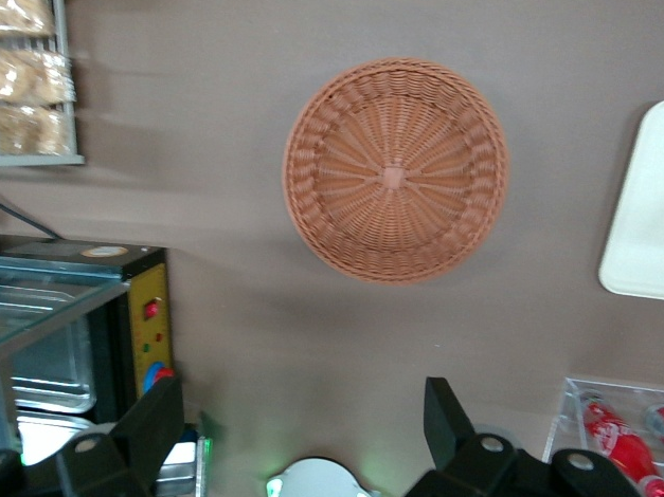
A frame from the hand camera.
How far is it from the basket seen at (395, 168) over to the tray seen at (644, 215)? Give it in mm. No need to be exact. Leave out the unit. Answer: 347
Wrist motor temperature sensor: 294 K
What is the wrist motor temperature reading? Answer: The wrist motor temperature reads 294 K.
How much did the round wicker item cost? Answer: Can't tell from the photo.
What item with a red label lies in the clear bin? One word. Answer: Bottle
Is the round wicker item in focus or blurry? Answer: In focus.
